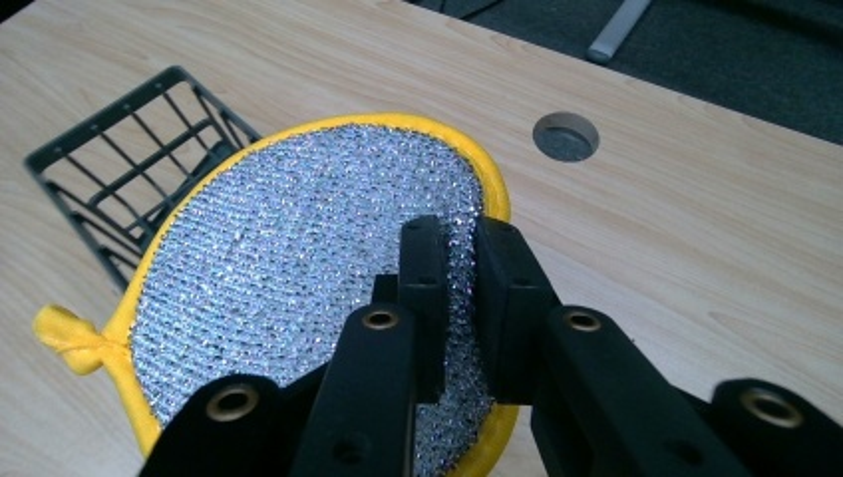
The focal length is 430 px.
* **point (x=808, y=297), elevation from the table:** 0.0 centimetres
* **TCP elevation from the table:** 16.1 centimetres
